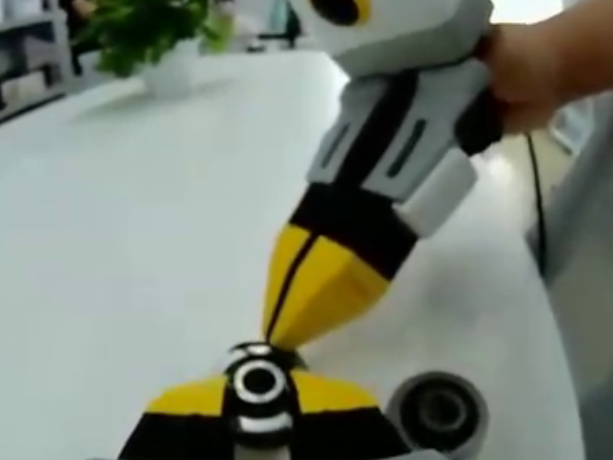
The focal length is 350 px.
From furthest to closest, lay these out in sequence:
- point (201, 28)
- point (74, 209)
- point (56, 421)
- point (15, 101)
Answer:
point (15, 101) → point (201, 28) → point (74, 209) → point (56, 421)

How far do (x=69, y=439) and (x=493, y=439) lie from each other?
0.606 feet

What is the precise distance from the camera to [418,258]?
221 mm

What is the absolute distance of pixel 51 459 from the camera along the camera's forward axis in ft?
0.307

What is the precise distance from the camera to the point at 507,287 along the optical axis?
0.640ft

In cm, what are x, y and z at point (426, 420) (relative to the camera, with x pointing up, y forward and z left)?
(-6.9, 10.9, -4.7)

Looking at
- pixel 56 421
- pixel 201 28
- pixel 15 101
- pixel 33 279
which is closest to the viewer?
pixel 56 421

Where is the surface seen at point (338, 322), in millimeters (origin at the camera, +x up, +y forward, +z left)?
(-33, 123, -12)

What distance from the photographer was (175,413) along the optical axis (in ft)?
0.259

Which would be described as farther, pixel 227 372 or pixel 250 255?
pixel 250 255

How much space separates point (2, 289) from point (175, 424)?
0.687ft

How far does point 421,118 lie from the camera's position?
11.9cm

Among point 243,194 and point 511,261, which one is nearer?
point 511,261

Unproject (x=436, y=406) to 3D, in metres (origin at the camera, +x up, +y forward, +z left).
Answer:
(-0.066, 0.113, -0.051)

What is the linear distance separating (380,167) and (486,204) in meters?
0.209

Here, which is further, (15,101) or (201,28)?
(15,101)

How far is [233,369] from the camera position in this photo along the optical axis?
5.00 inches

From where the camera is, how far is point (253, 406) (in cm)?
11.3

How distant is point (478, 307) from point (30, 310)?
275 mm

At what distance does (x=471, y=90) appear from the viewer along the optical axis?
106 mm

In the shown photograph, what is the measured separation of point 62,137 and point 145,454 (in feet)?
2.031

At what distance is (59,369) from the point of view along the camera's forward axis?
134 millimetres

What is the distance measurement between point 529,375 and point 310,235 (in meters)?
0.137
